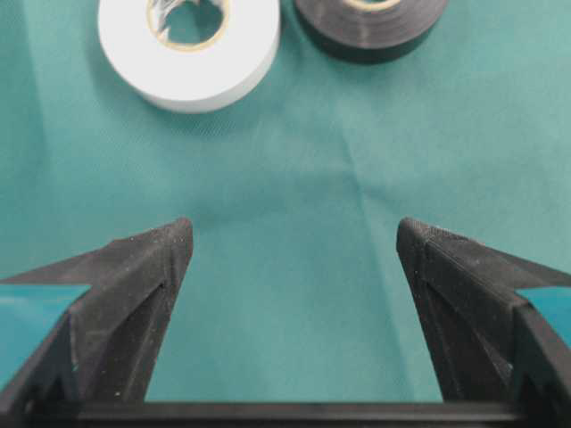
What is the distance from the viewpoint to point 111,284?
4.21 inches

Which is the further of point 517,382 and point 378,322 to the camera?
point 378,322

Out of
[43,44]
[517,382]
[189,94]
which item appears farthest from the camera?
[43,44]

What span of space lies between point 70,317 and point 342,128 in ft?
0.586

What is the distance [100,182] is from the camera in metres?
0.249

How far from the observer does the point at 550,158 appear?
0.810ft

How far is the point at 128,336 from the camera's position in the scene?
0.134m

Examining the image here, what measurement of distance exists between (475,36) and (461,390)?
184 millimetres

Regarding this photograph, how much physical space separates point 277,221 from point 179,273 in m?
0.097

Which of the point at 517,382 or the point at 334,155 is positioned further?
the point at 334,155

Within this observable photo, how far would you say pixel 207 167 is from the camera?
0.250 metres

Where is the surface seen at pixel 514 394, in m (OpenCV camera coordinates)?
(0.042, 0.033, 0.100)

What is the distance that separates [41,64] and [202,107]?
0.258ft

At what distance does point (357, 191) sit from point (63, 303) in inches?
6.63

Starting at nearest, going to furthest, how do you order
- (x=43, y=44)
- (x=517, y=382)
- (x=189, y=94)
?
1. (x=517, y=382)
2. (x=189, y=94)
3. (x=43, y=44)

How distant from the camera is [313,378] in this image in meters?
0.236

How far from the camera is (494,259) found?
12.1 cm

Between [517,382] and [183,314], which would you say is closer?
[517,382]

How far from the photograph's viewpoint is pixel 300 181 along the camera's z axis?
0.814ft

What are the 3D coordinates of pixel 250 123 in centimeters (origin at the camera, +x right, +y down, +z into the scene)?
(-1.2, -3.9, 25.2)

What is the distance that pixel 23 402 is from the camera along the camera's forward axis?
0.086m

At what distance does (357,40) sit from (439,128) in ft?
0.175

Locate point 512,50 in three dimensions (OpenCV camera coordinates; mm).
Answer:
(106, -72, 254)
